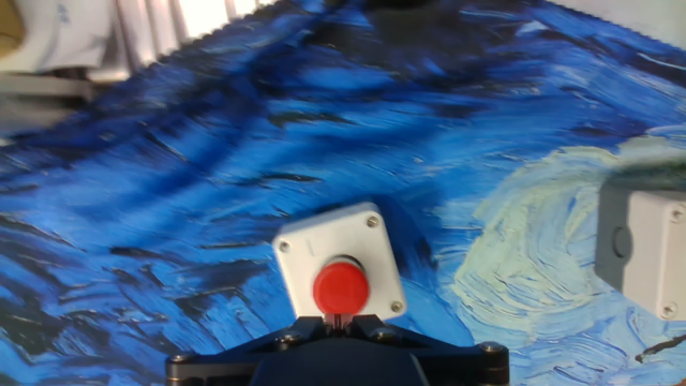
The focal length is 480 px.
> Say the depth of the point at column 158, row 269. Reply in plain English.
The distance between the lens and the point at column 158, row 269 is 37.7 cm.
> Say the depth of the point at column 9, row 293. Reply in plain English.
The distance between the lens and the point at column 9, row 293 is 37.9 cm.
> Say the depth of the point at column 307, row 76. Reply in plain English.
The distance between the lens and the point at column 307, row 76 is 35.4 cm.
